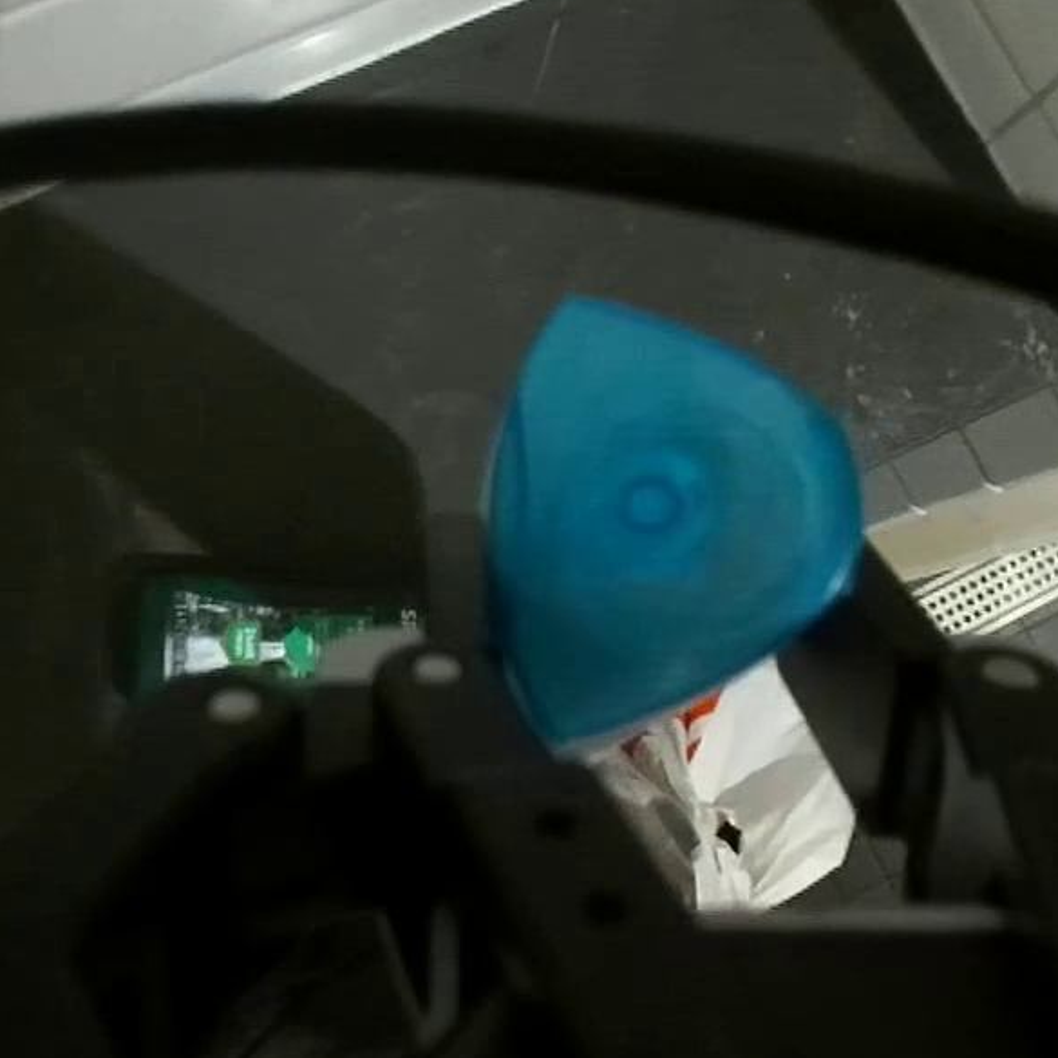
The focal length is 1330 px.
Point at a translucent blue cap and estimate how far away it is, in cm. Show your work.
Pixel: (679, 536)
Endpoints: (599, 735), (728, 347)
Size in the image = sqrt((728 - 599)^2 + (735 - 347)^2) = 409 px
True size ≈ 4.8 cm
Depth = focal length * true size / size in the image = 1330 * 4.8 / 409 = 15.6 cm
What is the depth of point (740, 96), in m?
0.483
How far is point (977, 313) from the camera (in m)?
0.478
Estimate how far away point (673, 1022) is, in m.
0.074
